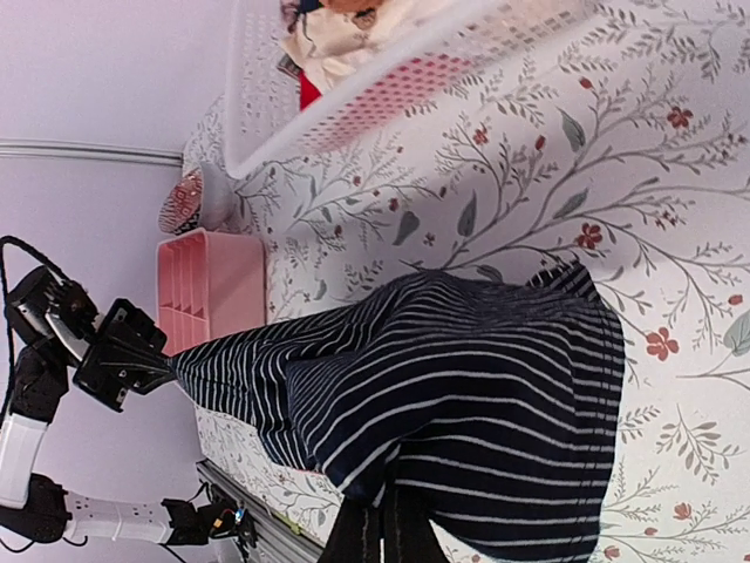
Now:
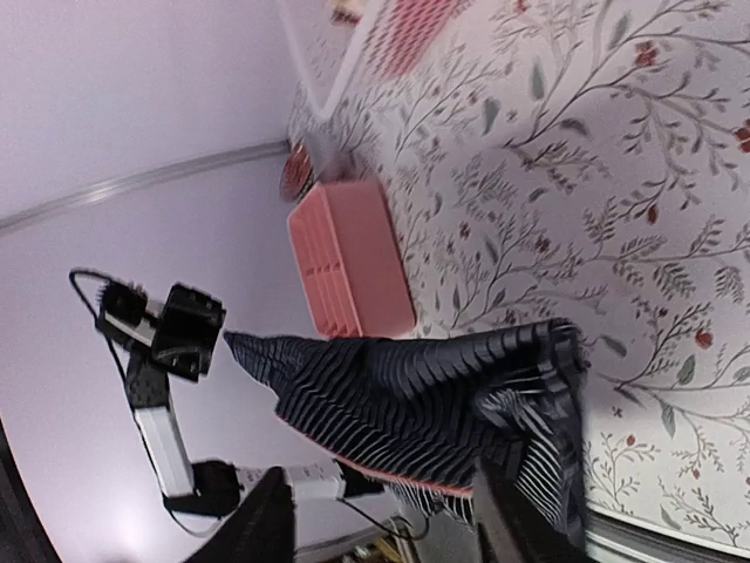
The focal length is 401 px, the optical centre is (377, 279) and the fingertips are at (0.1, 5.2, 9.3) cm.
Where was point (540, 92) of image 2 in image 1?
[466, 229]
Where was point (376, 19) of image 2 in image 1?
[331, 108]
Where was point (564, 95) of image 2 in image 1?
[491, 242]
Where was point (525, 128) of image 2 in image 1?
[439, 257]
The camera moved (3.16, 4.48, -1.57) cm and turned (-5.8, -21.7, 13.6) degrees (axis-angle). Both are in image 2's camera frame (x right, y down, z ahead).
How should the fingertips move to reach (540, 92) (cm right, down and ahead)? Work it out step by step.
In image 1: (466, 229)
Lens distortion: too large to triangulate
Depth by eye ≈ 24.5 cm
Right of the camera ≈ 11.5 cm
Down from the camera ≈ -13.2 cm
Offset = (right, down, depth) − fingertips = (11.5, -13.2, 24.5) − (0.1, 5.2, 9.3) = (11.4, -18.4, 15.2) cm
Between the fingers? no
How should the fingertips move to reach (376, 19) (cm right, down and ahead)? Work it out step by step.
In image 1: (331, 108)
Lens distortion: too large to triangulate
Depth by eye ≈ 22.9 cm
Right of the camera ≈ 0.0 cm
Down from the camera ≈ -17.4 cm
Offset = (right, down, depth) − fingertips = (0.0, -17.4, 22.9) − (0.1, 5.2, 9.3) = (-0.1, -22.6, 13.6) cm
Between the fingers? no
